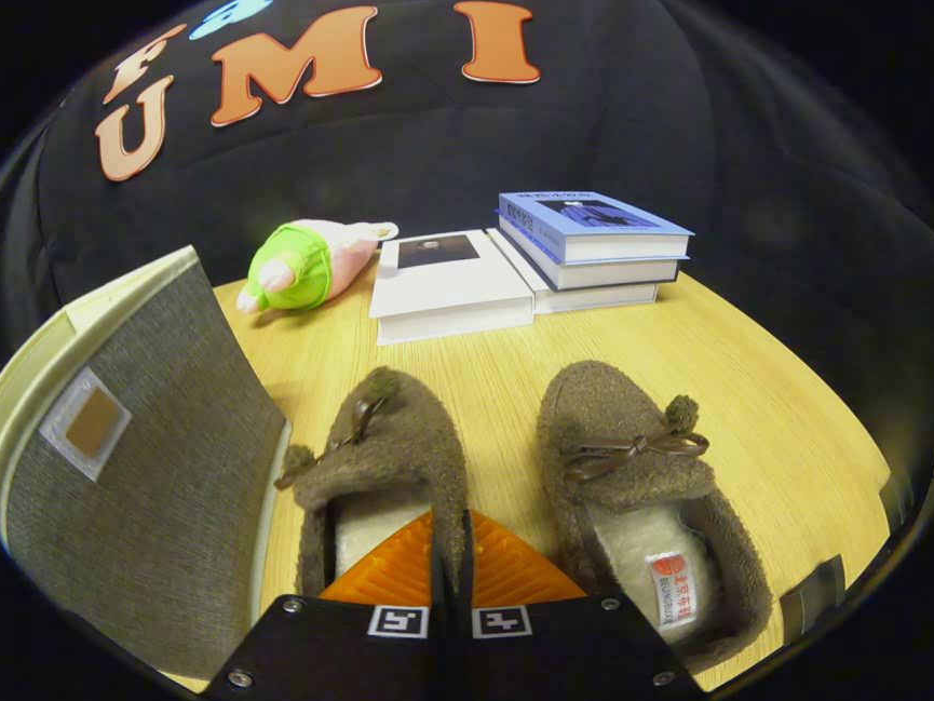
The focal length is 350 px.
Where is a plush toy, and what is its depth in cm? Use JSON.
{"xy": [313, 254], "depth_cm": 35.6}
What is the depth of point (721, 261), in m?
0.638
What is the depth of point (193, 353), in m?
0.141
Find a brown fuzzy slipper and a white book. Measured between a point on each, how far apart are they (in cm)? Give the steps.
Brown fuzzy slipper: at (386, 475), depth ≈ 13.2 cm
White book: at (452, 290), depth ≈ 35.9 cm
Offset in the image plane ≈ 14.3 cm
Depth offset = 35.9 - 13.2 = 22.7 cm
Straight-line distance = √(offset in the image plane² + depth offset²) = √(14.3² + 22.7²) = 26.8 cm
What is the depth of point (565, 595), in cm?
7.5
